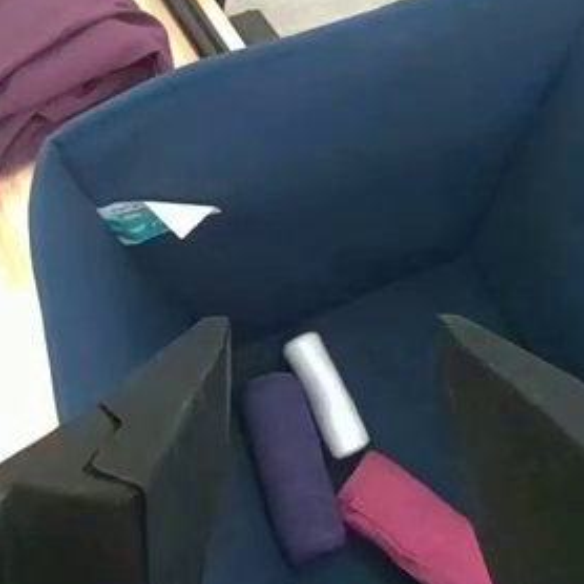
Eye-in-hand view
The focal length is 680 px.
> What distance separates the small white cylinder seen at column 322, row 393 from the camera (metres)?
Roughly 0.427 m
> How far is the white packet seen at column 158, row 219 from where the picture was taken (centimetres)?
Roughly 29.6 cm
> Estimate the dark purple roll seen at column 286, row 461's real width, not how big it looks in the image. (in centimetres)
Roughly 4.1 cm
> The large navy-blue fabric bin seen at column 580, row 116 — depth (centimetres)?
Roughly 33.1 cm
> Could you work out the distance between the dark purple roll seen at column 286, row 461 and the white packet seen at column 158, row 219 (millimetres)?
Roughly 186 mm
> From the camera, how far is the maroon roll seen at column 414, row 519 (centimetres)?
Roughly 39.2 cm
